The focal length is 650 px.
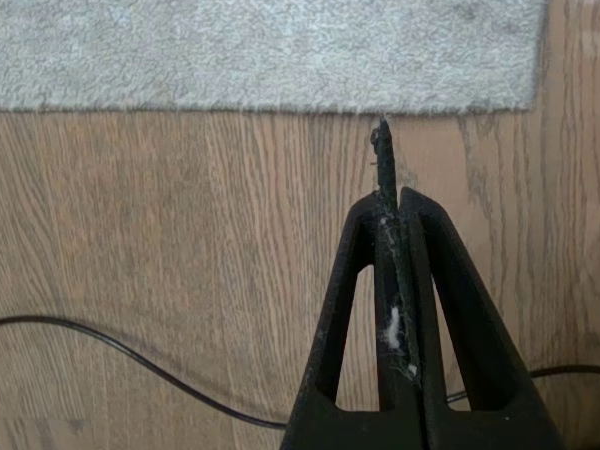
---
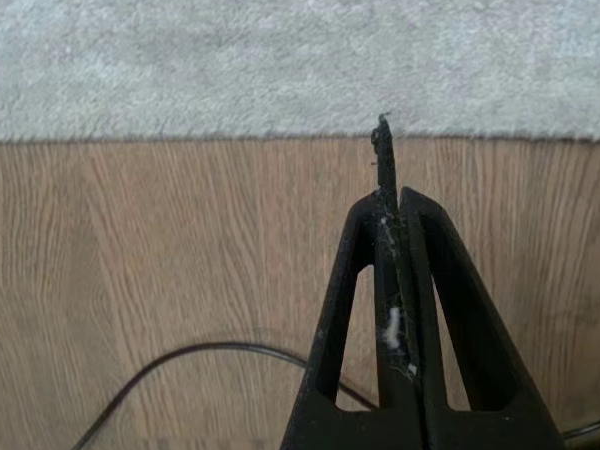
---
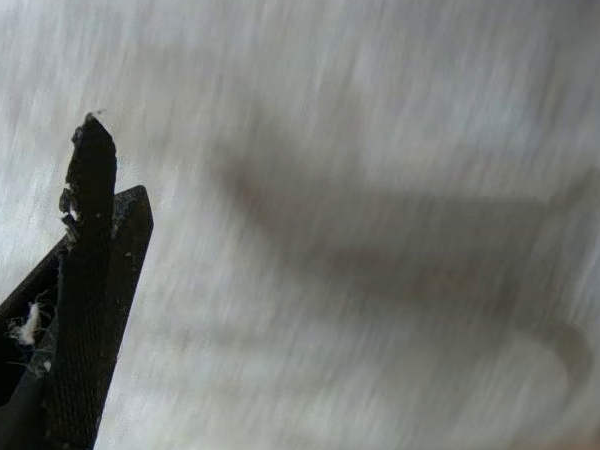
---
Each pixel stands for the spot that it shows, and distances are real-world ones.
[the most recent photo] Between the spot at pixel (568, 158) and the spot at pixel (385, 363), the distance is 0.080 m.
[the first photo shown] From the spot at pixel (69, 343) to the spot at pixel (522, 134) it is 0.398 m.
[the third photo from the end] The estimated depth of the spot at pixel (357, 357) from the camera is 0.528 m.
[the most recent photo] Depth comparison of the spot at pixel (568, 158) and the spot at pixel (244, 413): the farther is the spot at pixel (244, 413).
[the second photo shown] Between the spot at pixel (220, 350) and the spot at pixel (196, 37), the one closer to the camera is the spot at pixel (196, 37).
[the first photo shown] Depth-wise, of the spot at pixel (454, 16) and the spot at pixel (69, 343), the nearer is the spot at pixel (454, 16).
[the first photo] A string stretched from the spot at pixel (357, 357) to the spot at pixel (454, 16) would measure 0.273 m.
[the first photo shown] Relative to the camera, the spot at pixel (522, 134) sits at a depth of 0.456 m.
